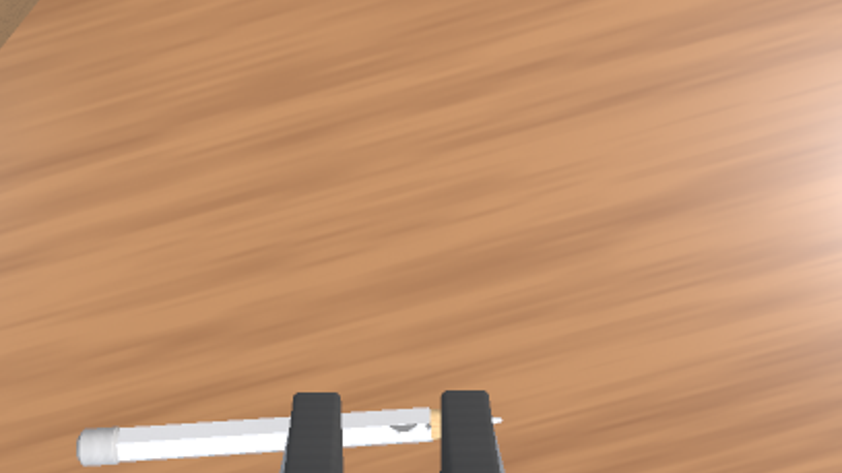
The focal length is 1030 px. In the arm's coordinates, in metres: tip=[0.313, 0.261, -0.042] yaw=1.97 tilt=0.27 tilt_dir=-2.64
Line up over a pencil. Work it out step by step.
Pencil: at (248, 436)
Spot straight below the gripper: (395, 358)
Gap right in the image ≈ -0.030 m
Gap up in the image ≈ -0.014 m
Image right, in the arm's axes = (cos(yaw), sin(yaw)) = (cos(1.97), sin(1.97)) = (-0.389, 0.921)
Image up, in the arm's axes = (-sin(yaw), cos(yaw)) = (-0.921, -0.389)
Move = gap right × image right + gap up × image up = -0.030 × (-0.389, 0.921) + (-0.014) × (-0.921, -0.389) = (0.025, -0.022) m
Target = tip + move = (0.313, 0.261) + (0.025, -0.022) = (0.338, 0.239) m
Length of the move = √(0.025² + (-0.022)²) = 0.033 m
Lined up already (within 0.02 m)? 0.033 ≥ 0.02, so no
